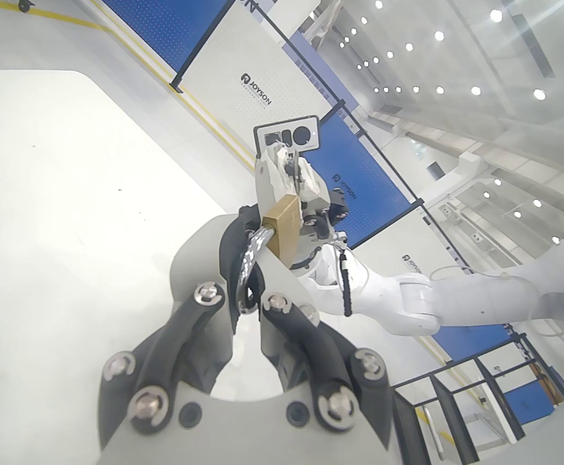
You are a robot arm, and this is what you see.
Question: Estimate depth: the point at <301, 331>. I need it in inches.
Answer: Approx. 3.4 in

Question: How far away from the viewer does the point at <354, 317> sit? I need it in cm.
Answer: Approx. 279.4 cm

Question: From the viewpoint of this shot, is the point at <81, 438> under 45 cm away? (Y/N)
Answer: Y

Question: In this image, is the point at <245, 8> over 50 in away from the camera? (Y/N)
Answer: Y

